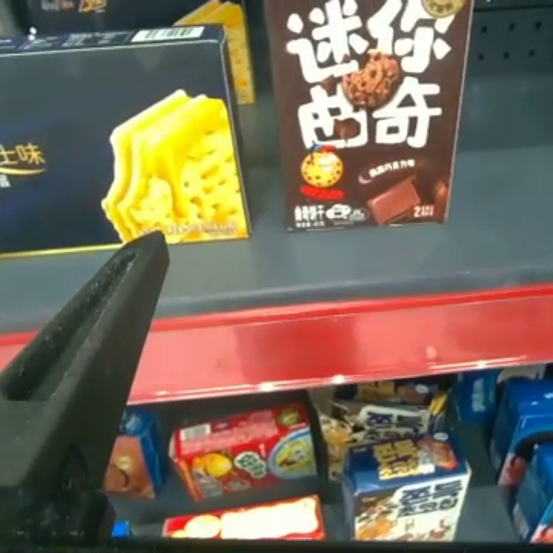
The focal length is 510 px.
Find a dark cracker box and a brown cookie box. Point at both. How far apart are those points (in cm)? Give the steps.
Dark cracker box: at (62, 146), depth ≈ 23.7 cm
Brown cookie box: at (366, 108), depth ≈ 23.9 cm
Offset across the image ≈ 14.5 cm
Depth offset = 23.9 - 23.7 = 0.2 cm
Total distance = sqrt(offset across the image^2 + depth offset^2) = sqrt(14.5^2 + 0.2^2) = 14.5 cm
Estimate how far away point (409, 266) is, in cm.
25.5
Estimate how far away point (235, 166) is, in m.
0.250
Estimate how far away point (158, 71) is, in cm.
21.8
